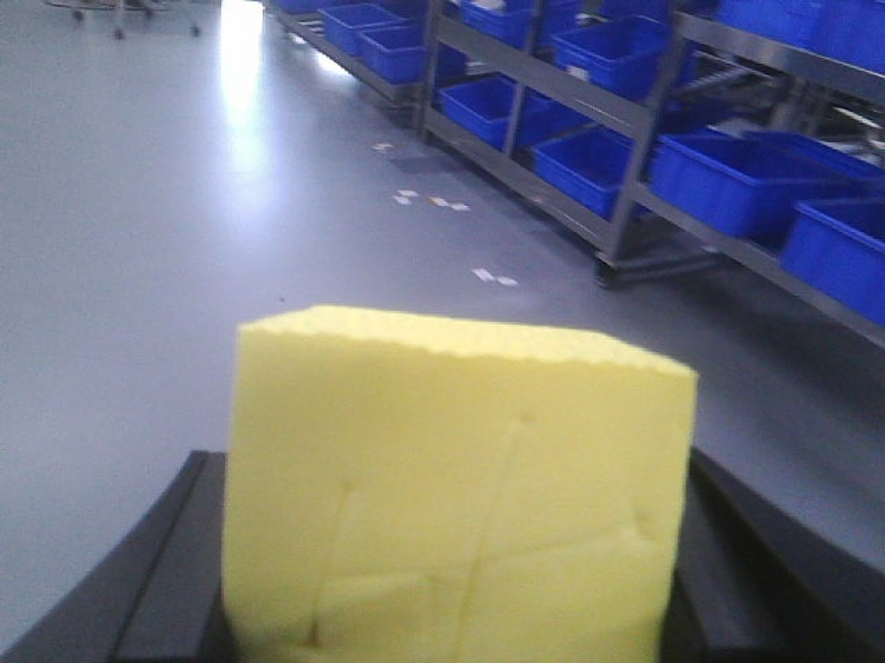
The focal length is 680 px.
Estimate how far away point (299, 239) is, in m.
2.29
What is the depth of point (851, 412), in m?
1.82
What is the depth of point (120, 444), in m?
1.43
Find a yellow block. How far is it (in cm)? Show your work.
Location: (463, 489)
Edges: (227, 479), (682, 515)
Span in the image = sqrt((682 - 227)^2 + (515 - 479)^2) = 456 px
True span: about 5.8 cm
Depth = focal length * true span / span in the image = 680 * 5.8 / 456 = 8.6 cm
